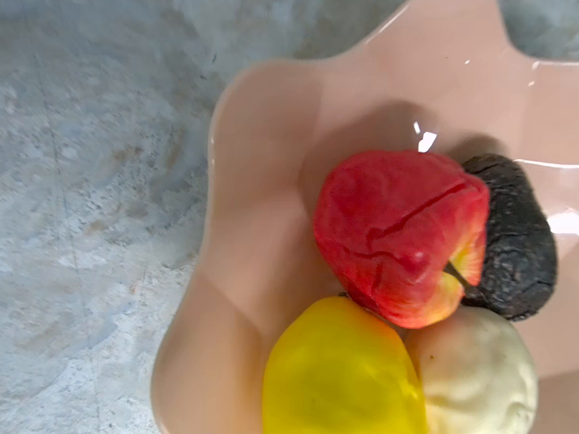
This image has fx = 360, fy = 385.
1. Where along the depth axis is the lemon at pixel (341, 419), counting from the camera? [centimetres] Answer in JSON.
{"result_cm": 11}
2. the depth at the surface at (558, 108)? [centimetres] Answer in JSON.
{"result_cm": 17}
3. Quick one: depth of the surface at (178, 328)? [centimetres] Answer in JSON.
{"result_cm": 12}
